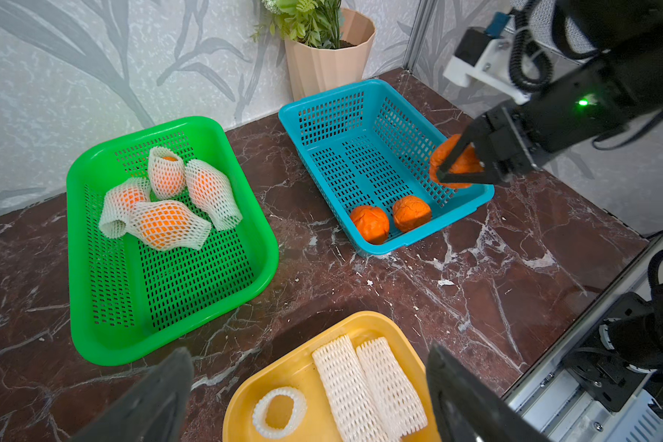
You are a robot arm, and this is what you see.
Prompt: If the image were flipped top to bottom before planning, on which side, right or left, would the perforated green basket located at x=143, y=293 appear? Answer in JSON.
Response: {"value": "left"}

Prompt: To tow the perforated green basket located at x=143, y=293 toward the nearer side edge of the picture, do you pull it right? Answer in JSON.
Response: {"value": "no"}

